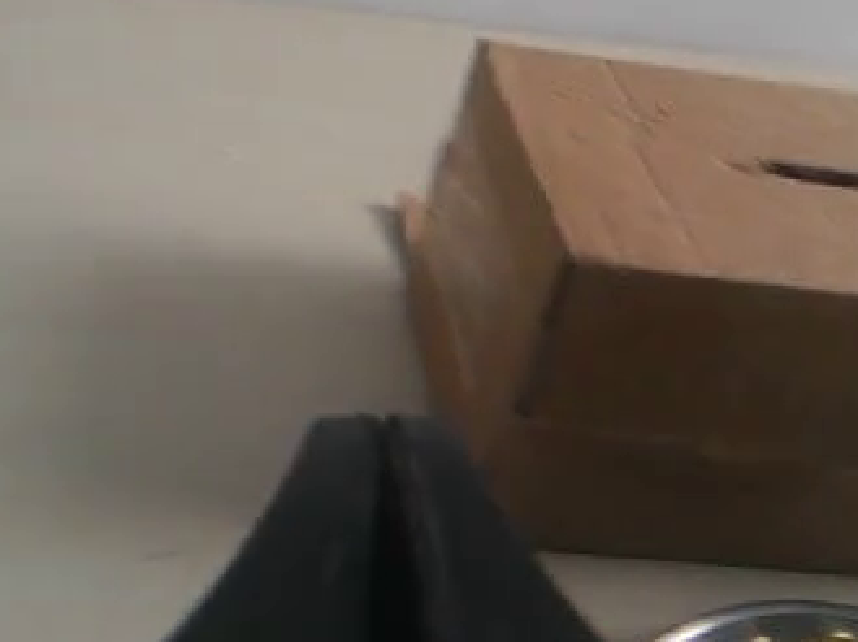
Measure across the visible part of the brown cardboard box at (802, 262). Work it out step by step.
True size: about 16.6 cm
Endpoints: (762, 562), (825, 93)
Size in the image = sqrt((825 - 762)^2 + (562 - 93)^2) = 473 px
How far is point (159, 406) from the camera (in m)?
0.41
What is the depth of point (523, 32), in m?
0.74
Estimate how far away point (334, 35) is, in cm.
68.5
